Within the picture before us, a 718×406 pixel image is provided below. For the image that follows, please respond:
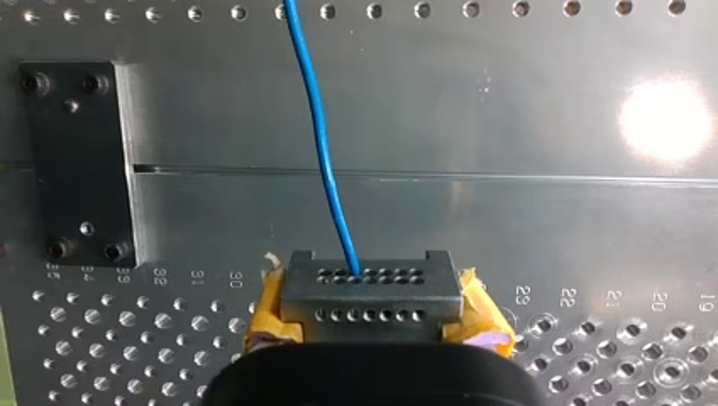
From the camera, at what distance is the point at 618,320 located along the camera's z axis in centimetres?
23.6

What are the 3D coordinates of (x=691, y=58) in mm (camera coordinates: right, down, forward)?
(133, -64, 206)

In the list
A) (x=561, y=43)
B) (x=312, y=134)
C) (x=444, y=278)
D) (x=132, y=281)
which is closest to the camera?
(x=444, y=278)

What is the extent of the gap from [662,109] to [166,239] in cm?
23.3

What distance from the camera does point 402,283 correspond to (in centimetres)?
11.7

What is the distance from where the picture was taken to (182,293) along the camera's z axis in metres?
0.26

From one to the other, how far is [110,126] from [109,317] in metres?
0.10

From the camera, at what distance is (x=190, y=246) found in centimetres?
25.5

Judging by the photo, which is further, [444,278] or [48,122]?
[48,122]

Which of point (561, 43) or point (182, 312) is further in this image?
point (182, 312)

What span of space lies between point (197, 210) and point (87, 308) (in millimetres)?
86

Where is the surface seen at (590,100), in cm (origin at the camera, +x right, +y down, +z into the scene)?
(9.6, -4.9, 21.5)

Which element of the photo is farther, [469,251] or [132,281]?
[132,281]

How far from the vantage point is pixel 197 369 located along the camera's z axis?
272mm

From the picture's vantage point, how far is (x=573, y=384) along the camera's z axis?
246 mm

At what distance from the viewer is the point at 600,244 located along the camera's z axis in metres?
0.23

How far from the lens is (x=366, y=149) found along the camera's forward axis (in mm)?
232

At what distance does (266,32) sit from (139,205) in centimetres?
10.5

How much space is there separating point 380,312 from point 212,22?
6.78 inches

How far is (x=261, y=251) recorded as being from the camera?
0.25 meters

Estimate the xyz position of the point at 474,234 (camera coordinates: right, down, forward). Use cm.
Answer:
(5.2, 0.8, 23.5)

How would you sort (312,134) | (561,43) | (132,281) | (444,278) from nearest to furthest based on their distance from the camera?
1. (444,278)
2. (561,43)
3. (312,134)
4. (132,281)

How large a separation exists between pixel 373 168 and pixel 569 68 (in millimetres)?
92
